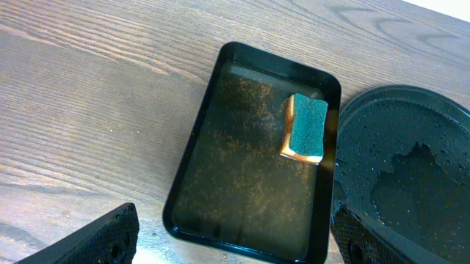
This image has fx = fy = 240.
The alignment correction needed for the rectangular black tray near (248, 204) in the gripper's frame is 0.01 meters right and 0.14 meters down.
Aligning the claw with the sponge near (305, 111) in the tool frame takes 0.10 meters right and 0.05 meters down.
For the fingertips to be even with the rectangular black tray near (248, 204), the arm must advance 0.16 meters.
